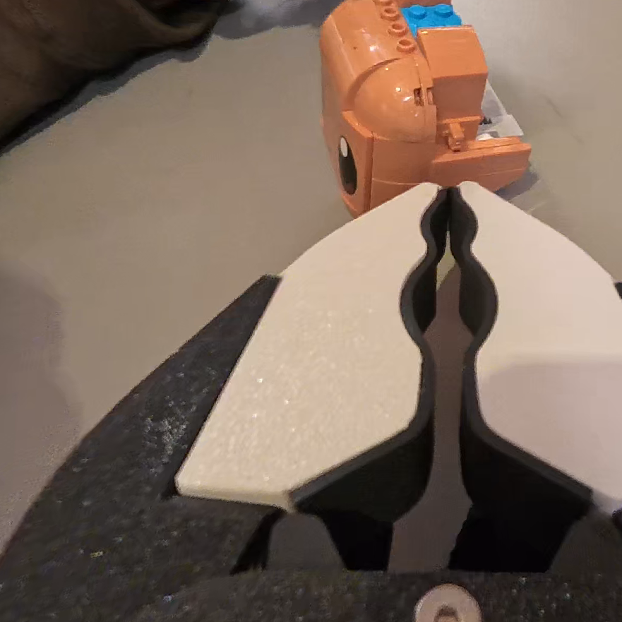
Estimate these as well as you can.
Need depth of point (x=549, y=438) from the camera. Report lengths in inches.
approx. 2.7 in

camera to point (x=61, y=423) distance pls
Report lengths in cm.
approx. 26.1 cm

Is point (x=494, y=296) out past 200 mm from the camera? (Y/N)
N

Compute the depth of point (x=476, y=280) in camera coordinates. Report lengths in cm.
approx. 9.4 cm

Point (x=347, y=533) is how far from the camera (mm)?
approx. 77 mm

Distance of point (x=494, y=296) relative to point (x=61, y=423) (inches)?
approx. 8.4 in

